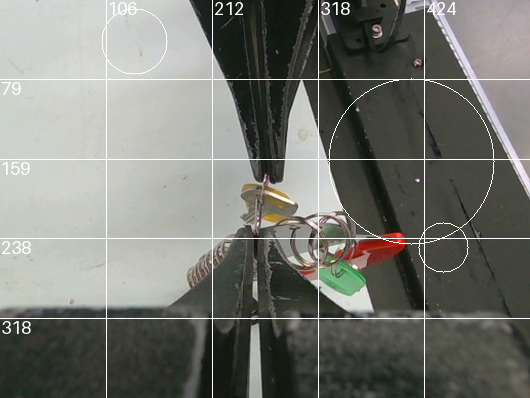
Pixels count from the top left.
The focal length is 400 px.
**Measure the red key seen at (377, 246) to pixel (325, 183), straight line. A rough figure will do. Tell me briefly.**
Looks like 14 centimeters.

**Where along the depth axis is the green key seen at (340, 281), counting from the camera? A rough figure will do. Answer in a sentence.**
The depth is 21 centimeters.

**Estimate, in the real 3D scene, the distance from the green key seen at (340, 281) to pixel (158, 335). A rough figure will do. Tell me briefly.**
Approximately 19 centimeters.

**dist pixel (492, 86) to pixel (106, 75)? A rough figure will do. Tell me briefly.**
Looks like 40 centimeters.

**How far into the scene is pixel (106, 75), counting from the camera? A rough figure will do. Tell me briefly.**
42 centimeters.

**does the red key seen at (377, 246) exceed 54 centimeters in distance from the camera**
No.

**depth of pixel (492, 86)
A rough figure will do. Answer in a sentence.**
It's about 40 centimeters away.

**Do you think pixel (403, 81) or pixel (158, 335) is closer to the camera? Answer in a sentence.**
Pixel (158, 335) is nearer.

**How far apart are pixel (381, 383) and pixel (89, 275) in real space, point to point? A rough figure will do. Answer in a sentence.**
They're about 36 centimeters apart.

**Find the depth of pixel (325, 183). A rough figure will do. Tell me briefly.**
Roughly 37 centimeters.

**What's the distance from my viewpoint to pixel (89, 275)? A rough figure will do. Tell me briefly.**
Looks like 35 centimeters.

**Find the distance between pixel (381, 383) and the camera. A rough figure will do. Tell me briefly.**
Roughly 3 centimeters.

